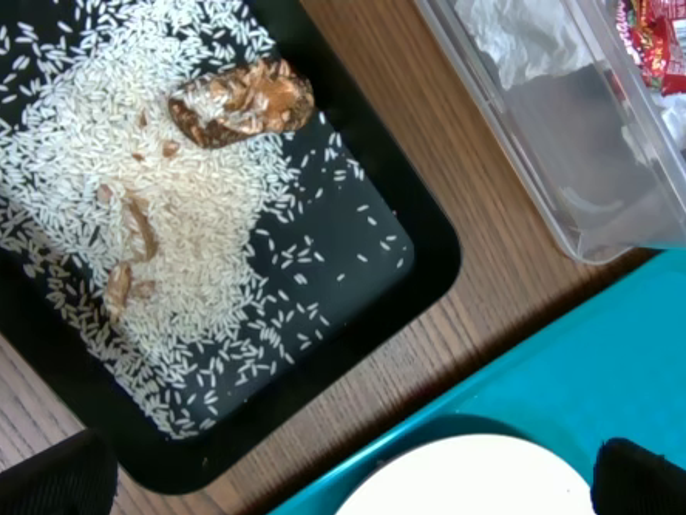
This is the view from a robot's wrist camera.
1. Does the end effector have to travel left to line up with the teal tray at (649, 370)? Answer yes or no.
No
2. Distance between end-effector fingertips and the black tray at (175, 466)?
The gap is 17.8cm.
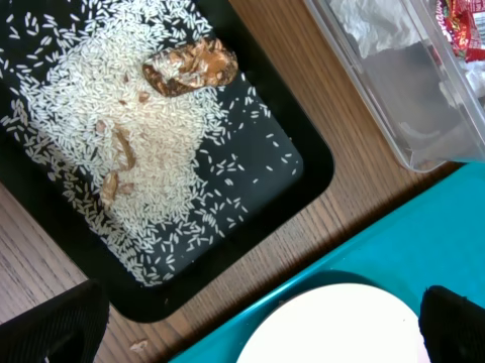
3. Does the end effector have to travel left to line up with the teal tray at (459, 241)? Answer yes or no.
No
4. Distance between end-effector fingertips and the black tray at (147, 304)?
The gap is 17.9cm.
